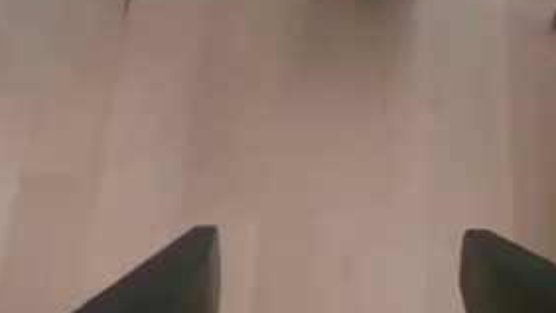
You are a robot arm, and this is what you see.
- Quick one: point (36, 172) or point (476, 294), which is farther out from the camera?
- Point (36, 172)
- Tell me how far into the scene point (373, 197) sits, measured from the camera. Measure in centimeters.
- About 36.4 centimetres
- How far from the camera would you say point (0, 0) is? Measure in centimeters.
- About 41.8 centimetres
